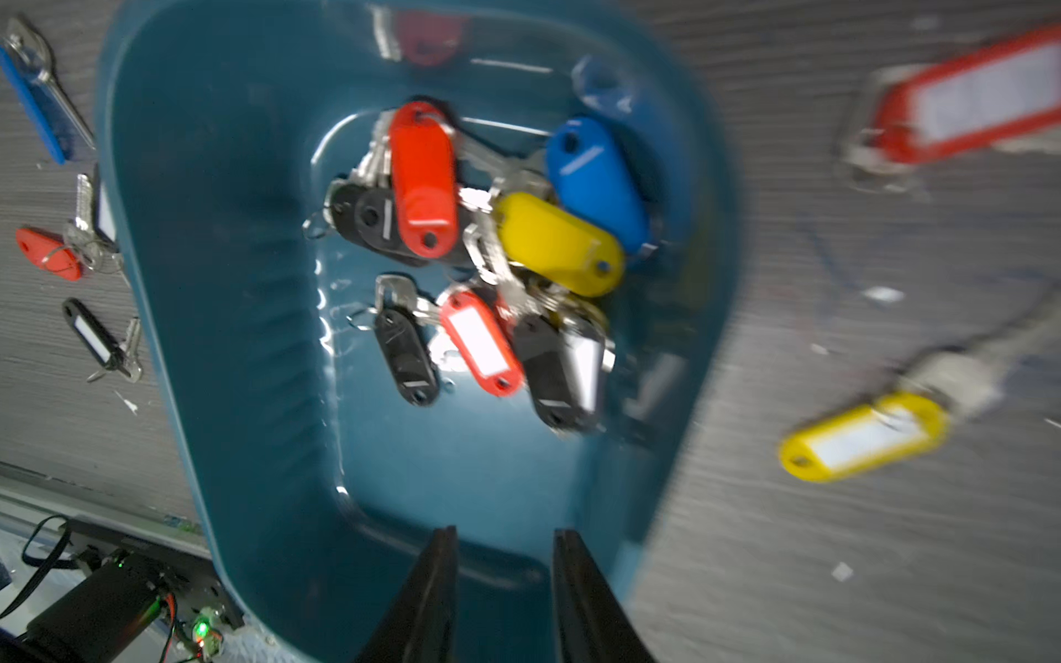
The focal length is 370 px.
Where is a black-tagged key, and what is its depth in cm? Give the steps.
Pixel: (403, 348)
Edges: (386, 308), (426, 405)
Size in the image = √((426 − 386)² + (405 − 308)²) = 105 px
True size ≈ 4.6 cm
Depth = focal length × true size ÷ size in the image = 370 × 4.6 ÷ 105 = 16.2 cm
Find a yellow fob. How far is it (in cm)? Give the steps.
Pixel: (878, 433)
Edges: (854, 408), (873, 467)
Size in the image = √((873 − 854)² + (467 − 408)²) = 62 px
True size ≈ 2.3 cm
Depth = focal length × true size ÷ size in the image = 370 × 2.3 ÷ 62 = 13.7 cm
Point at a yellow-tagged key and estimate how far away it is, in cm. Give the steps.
Pixel: (565, 250)
Edges: (500, 218), (621, 277)
Size in the image = √((621 − 500)² + (277 − 218)²) = 135 px
True size ≈ 4.5 cm
Depth = focal length × true size ÷ size in the image = 370 × 4.5 ÷ 135 = 12.3 cm
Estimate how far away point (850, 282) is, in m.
0.119
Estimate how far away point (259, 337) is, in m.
0.150
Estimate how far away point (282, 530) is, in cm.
18.0
